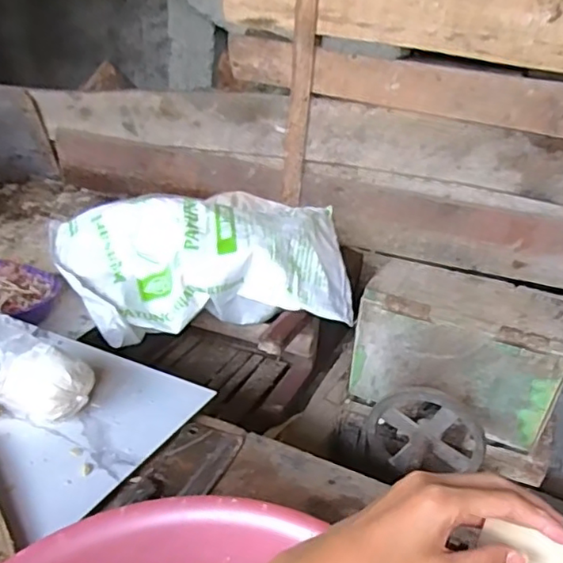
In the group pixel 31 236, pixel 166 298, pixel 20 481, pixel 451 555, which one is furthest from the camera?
pixel 31 236

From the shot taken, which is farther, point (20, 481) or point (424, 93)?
point (424, 93)

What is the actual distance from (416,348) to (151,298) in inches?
25.68

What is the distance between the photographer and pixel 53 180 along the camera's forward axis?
85.78 inches

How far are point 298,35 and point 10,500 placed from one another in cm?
138.4

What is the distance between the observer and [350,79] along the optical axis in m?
1.696

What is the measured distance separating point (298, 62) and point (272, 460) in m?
1.249

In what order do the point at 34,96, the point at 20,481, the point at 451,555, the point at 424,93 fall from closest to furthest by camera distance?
the point at 451,555
the point at 20,481
the point at 424,93
the point at 34,96

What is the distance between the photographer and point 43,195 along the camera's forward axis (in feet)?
6.718

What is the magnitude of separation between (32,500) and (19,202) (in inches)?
59.65

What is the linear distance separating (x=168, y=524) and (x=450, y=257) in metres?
1.390

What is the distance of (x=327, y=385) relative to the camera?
1.191m

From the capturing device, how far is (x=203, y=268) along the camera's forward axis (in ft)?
4.458

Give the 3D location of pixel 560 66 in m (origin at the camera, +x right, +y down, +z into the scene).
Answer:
(0.658, -0.486, 1.495)

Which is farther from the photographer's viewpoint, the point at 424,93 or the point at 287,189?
the point at 287,189

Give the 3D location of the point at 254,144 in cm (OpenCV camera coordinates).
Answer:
(-7.3, -37.6, 185.0)

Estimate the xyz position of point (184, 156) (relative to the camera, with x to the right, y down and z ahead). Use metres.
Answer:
(-0.300, -0.366, 1.990)

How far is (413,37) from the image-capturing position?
1.584 m

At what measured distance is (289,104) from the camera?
1.764 m

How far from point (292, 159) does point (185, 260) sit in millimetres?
596

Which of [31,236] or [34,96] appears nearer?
[31,236]

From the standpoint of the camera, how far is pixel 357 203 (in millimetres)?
1823

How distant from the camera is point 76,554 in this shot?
495mm
